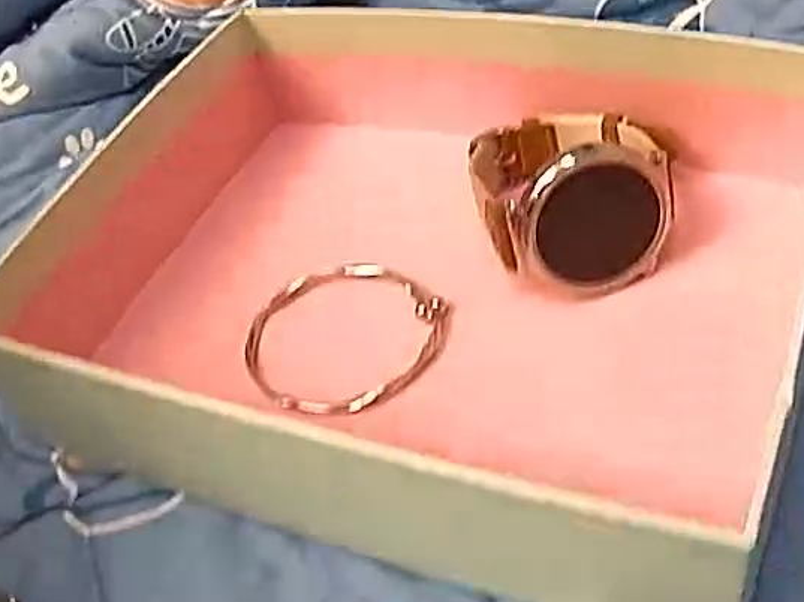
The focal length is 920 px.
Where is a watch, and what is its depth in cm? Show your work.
Position in the image: (575, 192)
Opposite edges: (480, 213), (673, 197)
Span in the image = sqrt((673 - 480)**2 + (213 - 197)**2) = 194 px
True span ~ 4.9 cm
Depth = focal length * true span / span in the image = 920 * 4.9 / 194 = 23.2 cm
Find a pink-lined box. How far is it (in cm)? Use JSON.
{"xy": [584, 455], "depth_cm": 21.3}
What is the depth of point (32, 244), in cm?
22.6
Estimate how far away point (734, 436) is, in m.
0.210
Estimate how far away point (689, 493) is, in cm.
20.3
